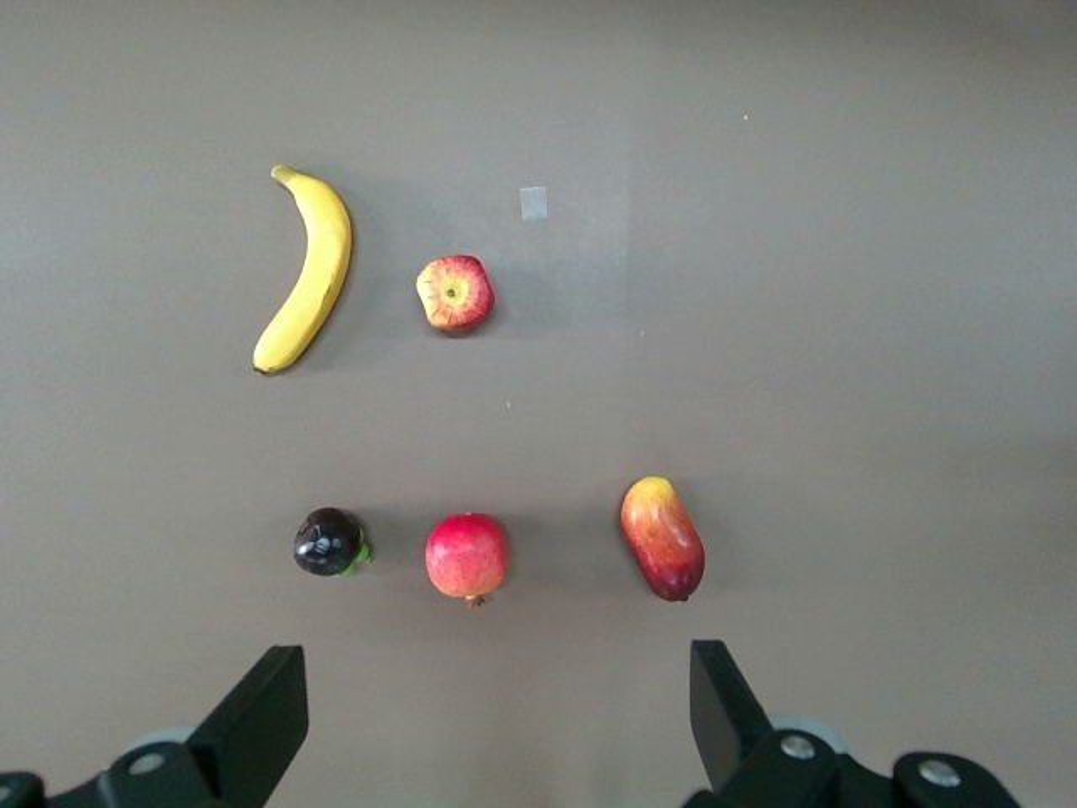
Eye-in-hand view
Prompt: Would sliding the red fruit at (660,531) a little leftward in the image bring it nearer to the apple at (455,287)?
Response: yes

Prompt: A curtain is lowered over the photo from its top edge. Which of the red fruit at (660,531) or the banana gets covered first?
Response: the banana

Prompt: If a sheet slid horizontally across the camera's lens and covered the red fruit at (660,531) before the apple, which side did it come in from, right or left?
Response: right

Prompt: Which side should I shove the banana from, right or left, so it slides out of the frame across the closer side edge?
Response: right

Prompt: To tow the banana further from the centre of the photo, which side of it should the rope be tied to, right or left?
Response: left

